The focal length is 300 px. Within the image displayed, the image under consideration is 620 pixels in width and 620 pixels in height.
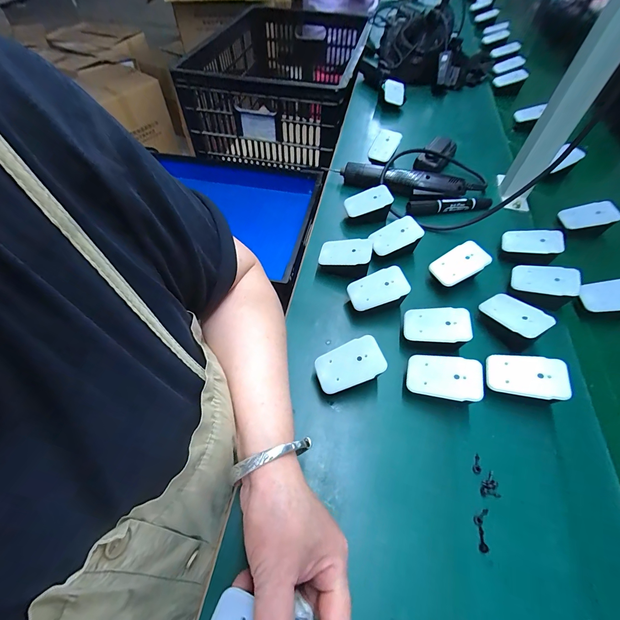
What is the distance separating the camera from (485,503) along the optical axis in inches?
10.80

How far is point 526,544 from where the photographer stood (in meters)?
0.26

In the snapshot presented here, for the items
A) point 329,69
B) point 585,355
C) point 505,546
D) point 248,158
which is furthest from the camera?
point 329,69

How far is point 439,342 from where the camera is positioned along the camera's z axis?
1.089 feet

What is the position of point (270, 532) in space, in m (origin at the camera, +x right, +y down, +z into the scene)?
(-0.024, 0.136, 0.186)

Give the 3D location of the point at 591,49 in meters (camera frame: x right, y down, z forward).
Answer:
(0.337, -0.312, 0.365)

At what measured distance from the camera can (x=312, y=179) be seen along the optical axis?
91.2 centimetres

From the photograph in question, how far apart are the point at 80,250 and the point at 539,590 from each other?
40.2cm

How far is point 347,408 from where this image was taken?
326mm

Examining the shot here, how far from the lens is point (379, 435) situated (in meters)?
0.31

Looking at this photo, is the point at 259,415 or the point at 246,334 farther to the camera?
the point at 246,334

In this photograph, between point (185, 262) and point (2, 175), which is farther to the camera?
point (185, 262)

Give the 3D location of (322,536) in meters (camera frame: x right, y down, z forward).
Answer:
(0.008, 0.144, 0.194)

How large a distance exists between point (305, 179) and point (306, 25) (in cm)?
80.1

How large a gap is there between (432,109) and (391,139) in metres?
0.25

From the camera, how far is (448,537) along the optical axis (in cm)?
26.2

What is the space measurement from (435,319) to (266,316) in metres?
0.19

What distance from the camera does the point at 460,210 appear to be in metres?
0.49

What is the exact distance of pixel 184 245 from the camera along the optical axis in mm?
211

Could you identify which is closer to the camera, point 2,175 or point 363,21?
point 2,175

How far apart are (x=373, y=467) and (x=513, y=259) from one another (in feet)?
1.09

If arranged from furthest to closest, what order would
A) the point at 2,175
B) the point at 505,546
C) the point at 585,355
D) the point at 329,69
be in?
the point at 329,69
the point at 585,355
the point at 505,546
the point at 2,175

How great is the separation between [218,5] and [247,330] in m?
1.93
